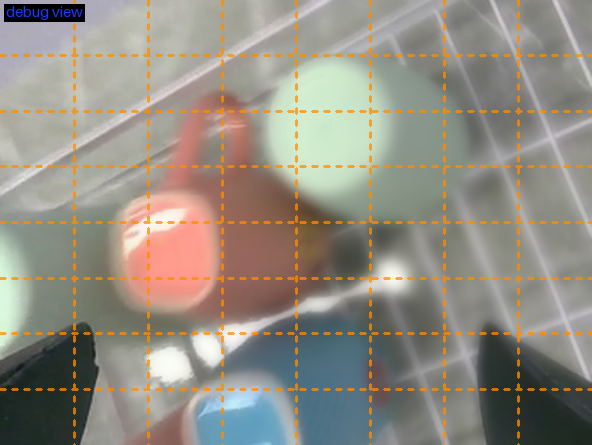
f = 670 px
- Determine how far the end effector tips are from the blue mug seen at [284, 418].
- 12.6 cm
